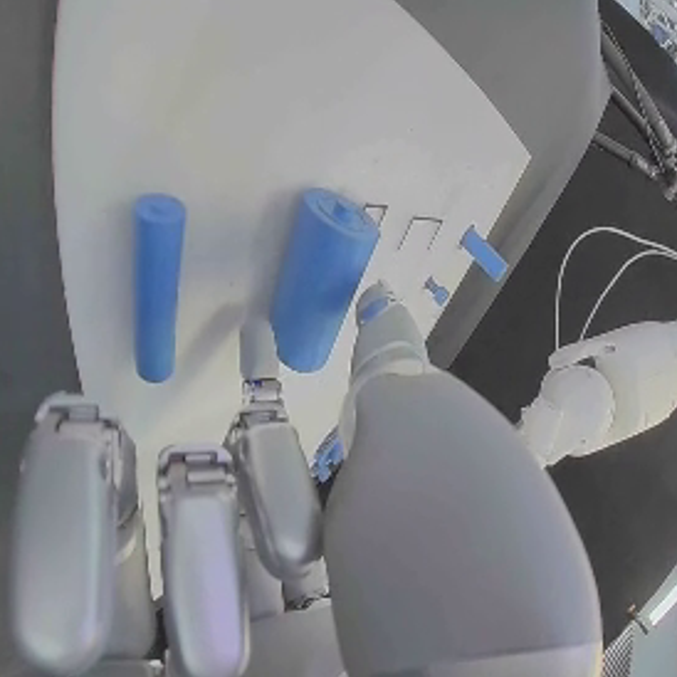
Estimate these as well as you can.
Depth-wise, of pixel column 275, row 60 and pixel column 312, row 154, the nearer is pixel column 275, row 60.
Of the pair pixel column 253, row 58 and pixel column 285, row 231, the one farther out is pixel column 285, row 231.
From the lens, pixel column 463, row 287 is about 0.439 meters away.
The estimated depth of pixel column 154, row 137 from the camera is 0.076 meters.
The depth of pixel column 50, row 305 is 0.077 meters.
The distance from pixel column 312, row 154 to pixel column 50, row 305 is 0.097 meters.
